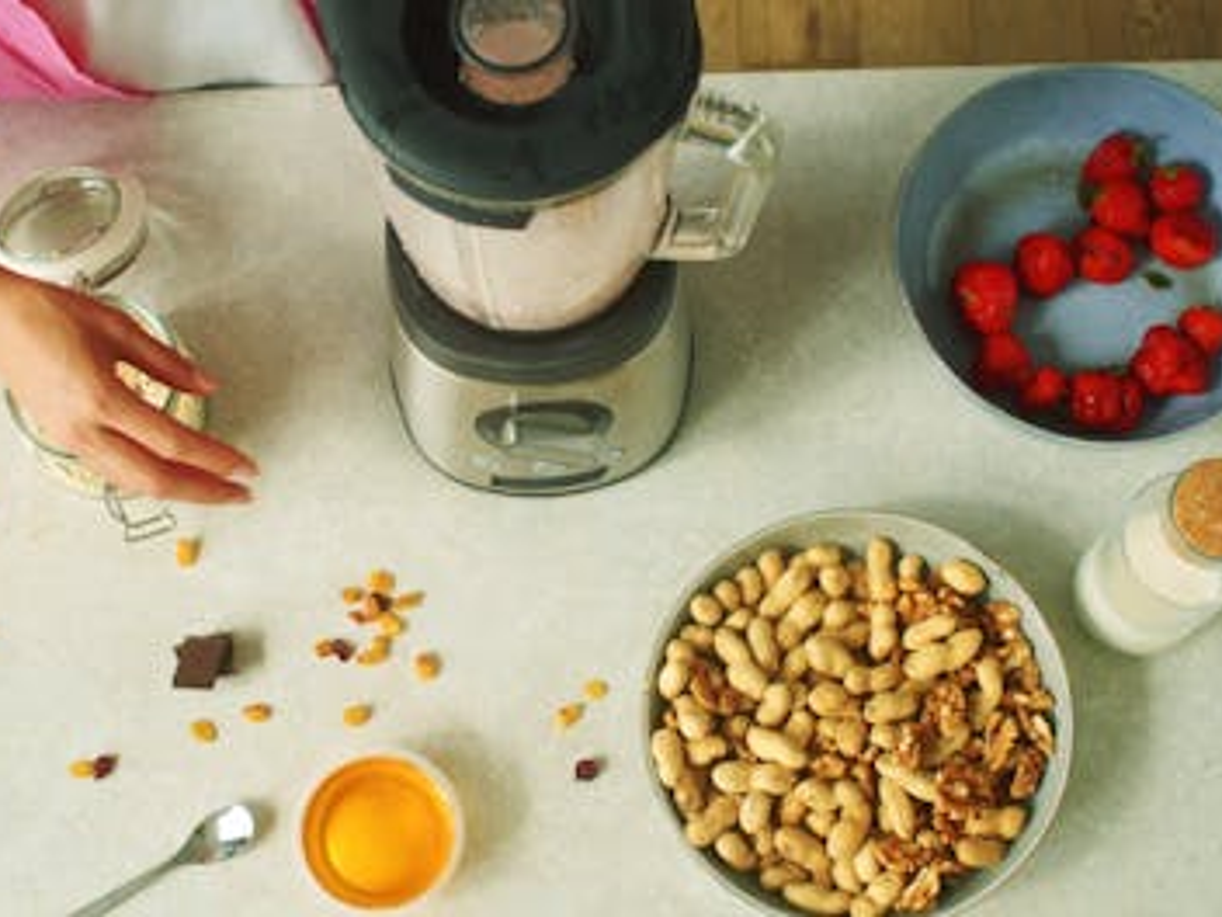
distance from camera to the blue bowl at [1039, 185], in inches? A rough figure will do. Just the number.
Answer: 53
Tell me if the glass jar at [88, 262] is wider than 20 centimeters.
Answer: no
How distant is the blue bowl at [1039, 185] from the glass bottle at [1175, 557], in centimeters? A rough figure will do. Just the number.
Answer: 30
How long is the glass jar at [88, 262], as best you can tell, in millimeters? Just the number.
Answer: 235
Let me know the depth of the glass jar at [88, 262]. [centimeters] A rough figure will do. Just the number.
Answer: 132
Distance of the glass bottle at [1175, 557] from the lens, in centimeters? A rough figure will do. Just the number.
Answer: 117
